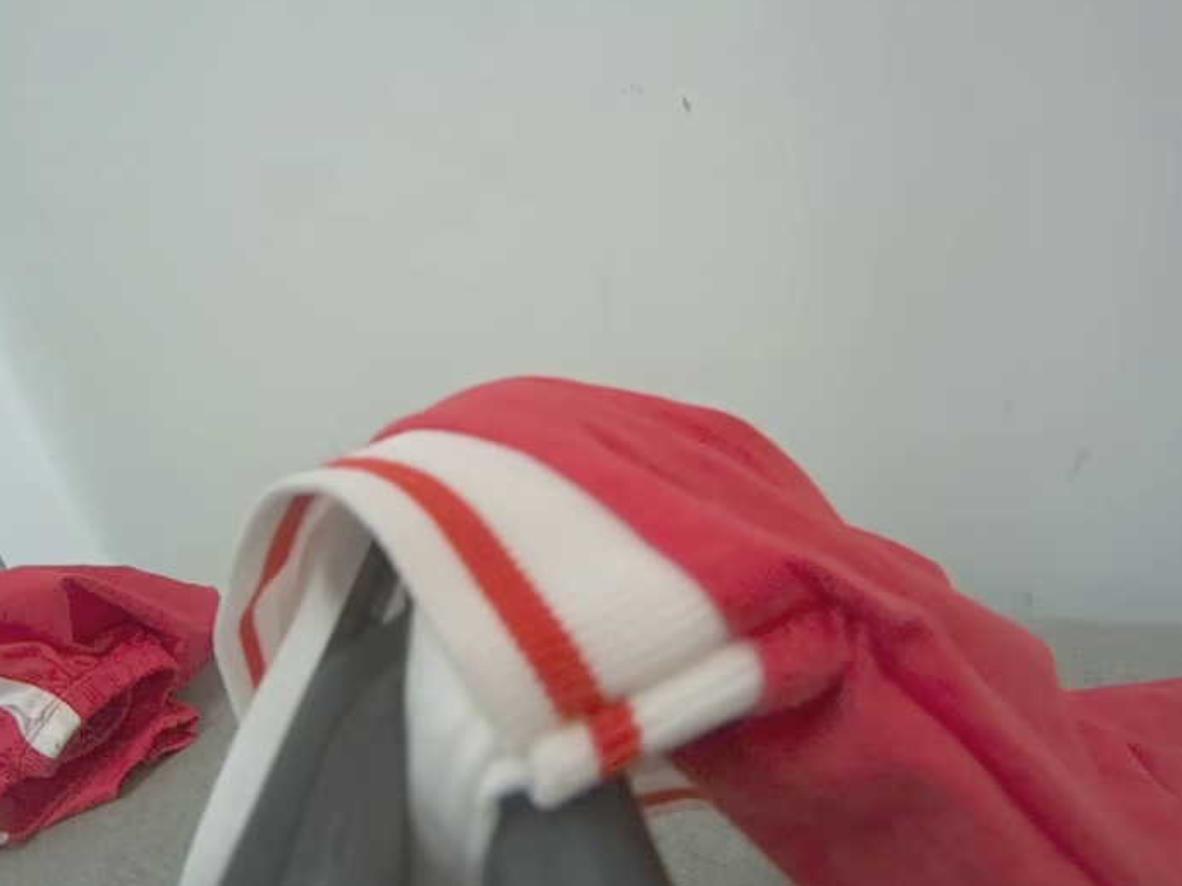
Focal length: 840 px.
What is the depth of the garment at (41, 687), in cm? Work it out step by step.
Actual size ≈ 13.4 cm
Edges: (16, 838), (62, 567)
Size in pixels = √((62 - 16)² + (838 - 567)²) = 275 px
Depth = focal length × actual size / size in pixels = 840 × 13.4 / 275 = 40.9 cm
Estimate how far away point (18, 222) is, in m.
0.944
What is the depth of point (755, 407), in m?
0.560
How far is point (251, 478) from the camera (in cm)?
89.3
